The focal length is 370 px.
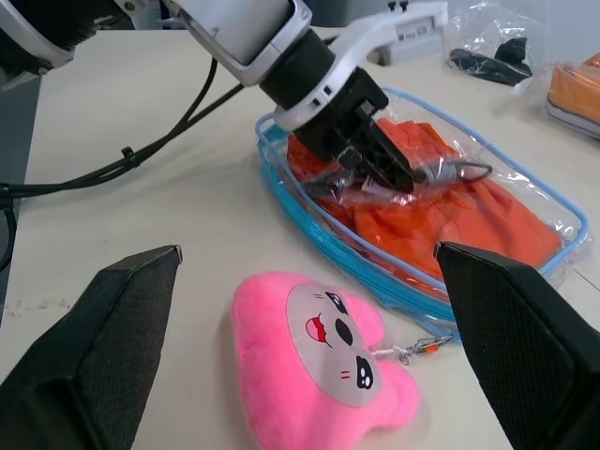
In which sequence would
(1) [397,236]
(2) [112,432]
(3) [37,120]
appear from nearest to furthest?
(2) [112,432] < (1) [397,236] < (3) [37,120]

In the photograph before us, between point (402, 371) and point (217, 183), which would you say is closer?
point (402, 371)

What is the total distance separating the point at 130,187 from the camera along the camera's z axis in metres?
0.307

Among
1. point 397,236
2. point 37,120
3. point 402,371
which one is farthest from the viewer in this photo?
point 37,120

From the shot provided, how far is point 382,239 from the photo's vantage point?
263 mm

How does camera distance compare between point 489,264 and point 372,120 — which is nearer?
point 489,264

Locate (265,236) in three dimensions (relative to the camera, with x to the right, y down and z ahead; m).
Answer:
(-0.022, 0.010, 0.280)

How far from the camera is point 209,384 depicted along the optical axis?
0.643 feet

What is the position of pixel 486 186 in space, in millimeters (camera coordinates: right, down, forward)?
(165, -32, 318)

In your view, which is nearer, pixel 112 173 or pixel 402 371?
pixel 402 371

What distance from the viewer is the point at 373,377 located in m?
0.168

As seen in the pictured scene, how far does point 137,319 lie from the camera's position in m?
0.072

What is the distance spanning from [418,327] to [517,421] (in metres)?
0.175

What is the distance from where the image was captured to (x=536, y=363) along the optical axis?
2.46 inches

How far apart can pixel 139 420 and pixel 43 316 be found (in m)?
0.184

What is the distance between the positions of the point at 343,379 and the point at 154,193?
8.70 inches

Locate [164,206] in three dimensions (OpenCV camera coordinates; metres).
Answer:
(-0.103, -0.013, 0.294)

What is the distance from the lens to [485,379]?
3.06 inches

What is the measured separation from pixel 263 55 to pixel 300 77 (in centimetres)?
2.4

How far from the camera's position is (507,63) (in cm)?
64.1

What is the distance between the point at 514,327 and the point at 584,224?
30.8 cm

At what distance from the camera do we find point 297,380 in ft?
0.487

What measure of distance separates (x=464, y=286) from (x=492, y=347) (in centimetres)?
1.6
